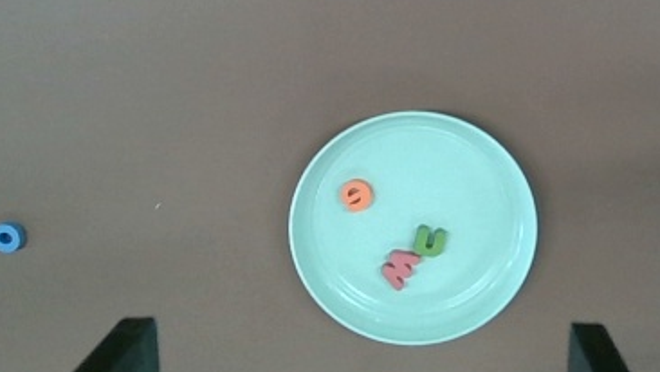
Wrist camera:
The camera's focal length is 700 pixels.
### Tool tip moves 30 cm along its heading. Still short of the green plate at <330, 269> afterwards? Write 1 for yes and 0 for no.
1

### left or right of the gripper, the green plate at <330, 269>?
Left

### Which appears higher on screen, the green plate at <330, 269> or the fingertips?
The green plate at <330, 269>

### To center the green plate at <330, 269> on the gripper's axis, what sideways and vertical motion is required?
5.6 cm left, 14.3 cm down

